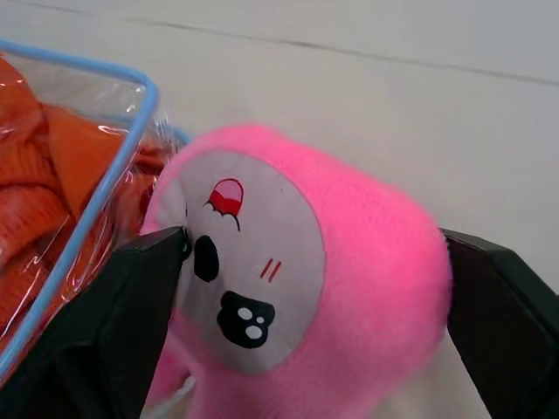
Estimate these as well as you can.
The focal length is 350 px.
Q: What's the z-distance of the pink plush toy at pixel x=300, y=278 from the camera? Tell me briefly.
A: The pink plush toy at pixel x=300, y=278 sits about 7.9 cm away.
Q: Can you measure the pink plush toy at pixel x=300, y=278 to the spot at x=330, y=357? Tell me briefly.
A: I'd say 1.8 cm.
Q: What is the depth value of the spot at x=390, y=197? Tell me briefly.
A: Approximately 8.3 cm.
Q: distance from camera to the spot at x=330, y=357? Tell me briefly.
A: 7.5 cm.
